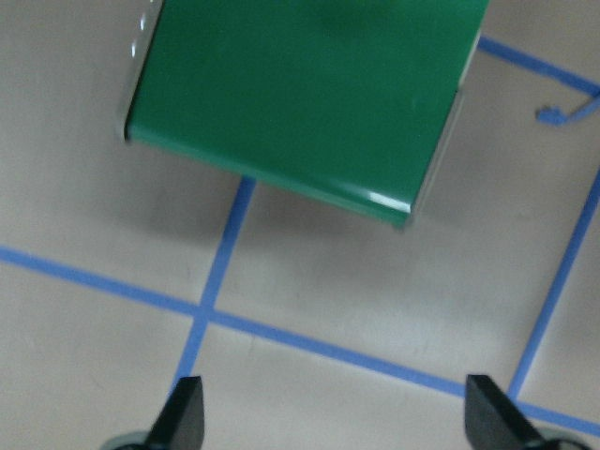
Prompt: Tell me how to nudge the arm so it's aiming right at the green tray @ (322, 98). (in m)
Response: Left: 0.003 m, up: 0.114 m

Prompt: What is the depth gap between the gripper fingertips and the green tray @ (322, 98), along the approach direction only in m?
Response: Approx. 0.065 m

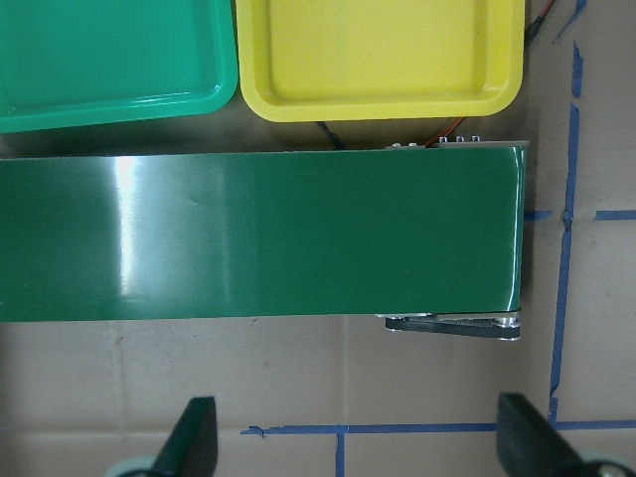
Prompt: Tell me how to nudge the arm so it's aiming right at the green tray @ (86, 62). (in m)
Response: Left: 0.243 m, up: 0.204 m

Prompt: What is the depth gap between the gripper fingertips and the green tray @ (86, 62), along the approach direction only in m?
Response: Approx. 0.312 m

